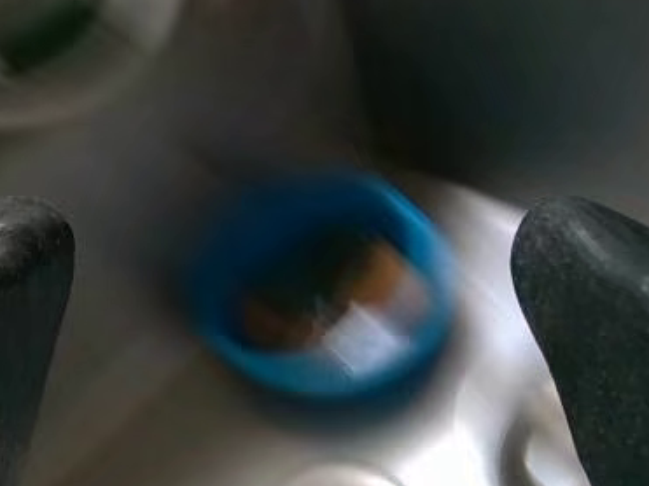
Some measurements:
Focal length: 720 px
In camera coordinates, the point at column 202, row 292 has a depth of 47.0 centimeters.
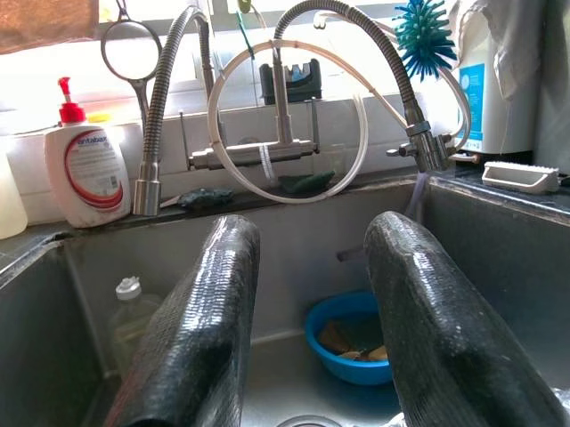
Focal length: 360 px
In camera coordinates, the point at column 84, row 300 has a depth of 47.3 centimeters.
